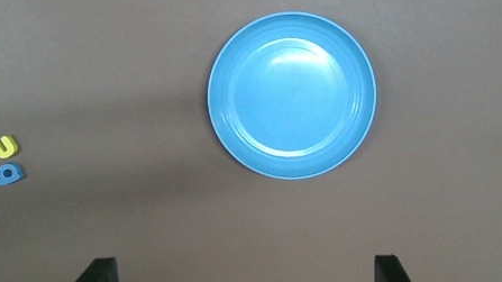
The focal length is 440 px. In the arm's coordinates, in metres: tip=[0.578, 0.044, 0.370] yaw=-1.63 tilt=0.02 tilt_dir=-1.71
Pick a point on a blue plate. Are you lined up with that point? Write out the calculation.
Blue plate: pixel (292, 84)
Going straight down, the gripper lands at: (258, 117)
Gap right in the picture ≈ 0.042 m
Gap up in the picture ≈ 0.040 m
Picture right, in the arm's axes = (cos(yaw), sin(yaw)) = (cos(-1.63), sin(-1.63)) = (-0.059, -0.998)
Picture up, in the arm's axes = (-sin(yaw), cos(yaw)) = (0.998, -0.059)
Move = gap right × picture right + gap up × picture up = 0.042 × (-0.059, -0.998) + 0.040 × (0.998, -0.059) = (0.037, -0.044) m
New position = tip + move = (0.578, 0.044) + (0.037, -0.044) = (0.615, 0.000) m
Length of the move = √(0.037² + (-0.044)²) = 0.057 m
Lined up (within 0.02 m)? 0.057 ≥ 0.02, so no
